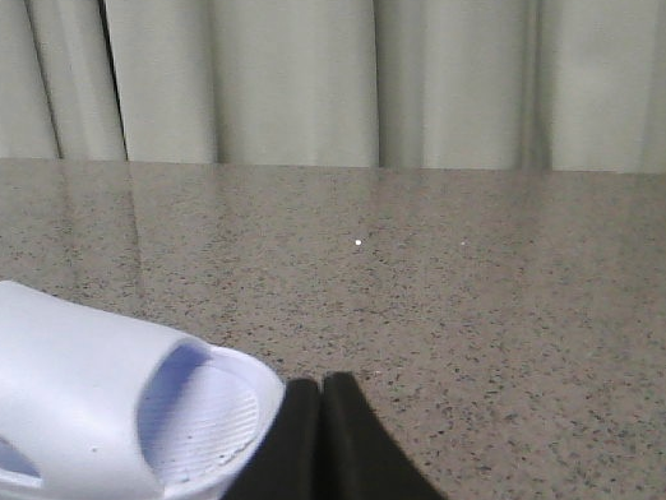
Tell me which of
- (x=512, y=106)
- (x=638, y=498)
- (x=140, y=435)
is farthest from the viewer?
(x=512, y=106)

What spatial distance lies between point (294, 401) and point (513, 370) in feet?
0.696

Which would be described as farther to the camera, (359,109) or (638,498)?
(359,109)

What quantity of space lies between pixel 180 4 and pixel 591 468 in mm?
533

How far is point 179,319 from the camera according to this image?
33.8 cm

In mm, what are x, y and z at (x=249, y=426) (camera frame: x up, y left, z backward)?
(-62, 29, -218)

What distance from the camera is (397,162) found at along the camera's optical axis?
0.642 metres

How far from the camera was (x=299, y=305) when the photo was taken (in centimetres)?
35.2

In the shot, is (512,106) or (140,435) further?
(512,106)

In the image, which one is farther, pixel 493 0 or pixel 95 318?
pixel 493 0

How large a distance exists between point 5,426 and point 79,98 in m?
0.521

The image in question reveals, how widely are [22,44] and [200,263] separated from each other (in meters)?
0.383

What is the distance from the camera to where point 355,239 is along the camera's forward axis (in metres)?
0.445

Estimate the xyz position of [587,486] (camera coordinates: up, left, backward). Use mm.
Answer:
(-84, -90, -224)

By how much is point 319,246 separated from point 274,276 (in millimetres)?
55

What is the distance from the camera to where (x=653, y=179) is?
57.6 centimetres

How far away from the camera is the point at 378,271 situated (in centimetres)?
39.4

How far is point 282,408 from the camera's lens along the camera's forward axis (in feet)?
0.325

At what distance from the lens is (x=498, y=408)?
26.5 cm

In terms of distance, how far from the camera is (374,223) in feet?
1.558

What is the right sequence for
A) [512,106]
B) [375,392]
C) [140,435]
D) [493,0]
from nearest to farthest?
[140,435] → [375,392] → [493,0] → [512,106]

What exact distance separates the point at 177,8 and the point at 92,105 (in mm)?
135

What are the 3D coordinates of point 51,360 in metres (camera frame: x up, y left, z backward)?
(-0.037, 0.096, -0.212)
